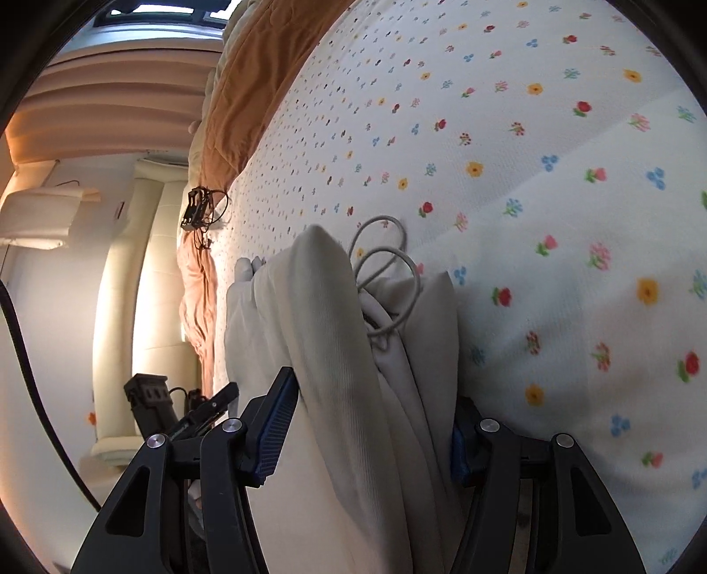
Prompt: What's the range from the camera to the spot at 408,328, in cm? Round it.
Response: 10 centimetres

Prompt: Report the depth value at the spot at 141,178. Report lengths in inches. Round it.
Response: 50 inches

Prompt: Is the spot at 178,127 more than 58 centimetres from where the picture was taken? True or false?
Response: True

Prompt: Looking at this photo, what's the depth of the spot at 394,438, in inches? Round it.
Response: 3 inches

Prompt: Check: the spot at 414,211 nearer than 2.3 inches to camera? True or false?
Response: False

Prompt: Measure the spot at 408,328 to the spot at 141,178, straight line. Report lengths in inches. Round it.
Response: 82 inches

